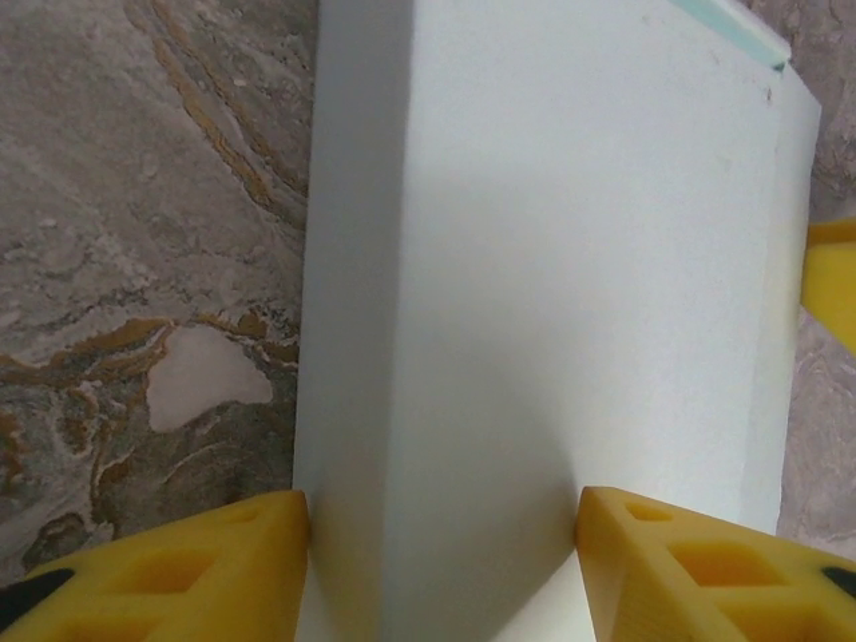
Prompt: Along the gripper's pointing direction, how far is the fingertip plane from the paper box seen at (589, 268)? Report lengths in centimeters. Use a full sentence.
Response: Counting only the direction the gripper points, the paper box seen at (589, 268) is ahead of the jaw tips by 1.8 centimetres.

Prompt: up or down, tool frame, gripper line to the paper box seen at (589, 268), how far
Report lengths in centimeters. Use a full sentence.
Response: In the wrist camera image, the vertical offset of the paper box seen at (589, 268) from the gripper's pointing line is 4.1 centimetres up.

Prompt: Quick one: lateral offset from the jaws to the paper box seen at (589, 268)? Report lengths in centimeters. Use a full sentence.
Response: Measured left/right from the fingertips, the paper box seen at (589, 268) sits 2.5 centimetres right.

